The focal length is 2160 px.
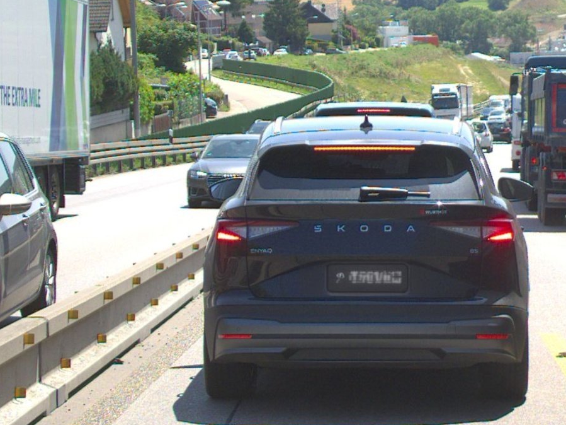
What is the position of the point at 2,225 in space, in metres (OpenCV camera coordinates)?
(-2.00, 0.09, 15.50)

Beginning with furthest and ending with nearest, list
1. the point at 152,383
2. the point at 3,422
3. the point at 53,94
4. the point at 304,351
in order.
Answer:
1. the point at 53,94
2. the point at 152,383
3. the point at 304,351
4. the point at 3,422

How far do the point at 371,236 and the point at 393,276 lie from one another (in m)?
0.24

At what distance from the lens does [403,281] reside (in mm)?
11195

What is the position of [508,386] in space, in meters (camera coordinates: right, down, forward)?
(1.21, 0.93, 11.55)

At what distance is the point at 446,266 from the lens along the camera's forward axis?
1110 centimetres

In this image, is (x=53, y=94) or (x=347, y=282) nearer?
(x=347, y=282)

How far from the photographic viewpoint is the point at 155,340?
1555 centimetres

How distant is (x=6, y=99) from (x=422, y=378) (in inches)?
802

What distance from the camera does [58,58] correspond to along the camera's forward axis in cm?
3513

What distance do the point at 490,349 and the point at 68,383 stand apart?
2662mm

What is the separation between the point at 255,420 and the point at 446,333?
1.15m

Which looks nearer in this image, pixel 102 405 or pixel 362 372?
pixel 362 372

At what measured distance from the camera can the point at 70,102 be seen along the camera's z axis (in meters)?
36.2

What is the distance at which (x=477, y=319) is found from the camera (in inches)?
436

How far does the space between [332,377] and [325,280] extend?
88 cm

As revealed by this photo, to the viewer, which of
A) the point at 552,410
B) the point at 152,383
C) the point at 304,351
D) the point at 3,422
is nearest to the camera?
the point at 3,422

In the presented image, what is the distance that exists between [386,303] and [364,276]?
0.59 ft

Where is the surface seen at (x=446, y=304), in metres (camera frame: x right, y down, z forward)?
(0.84, 0.47, 11.14)

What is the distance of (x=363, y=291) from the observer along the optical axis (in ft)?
36.6

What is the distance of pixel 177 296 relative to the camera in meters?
17.1

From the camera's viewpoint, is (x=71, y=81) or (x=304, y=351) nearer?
(x=304, y=351)

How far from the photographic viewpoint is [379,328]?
36.4 ft
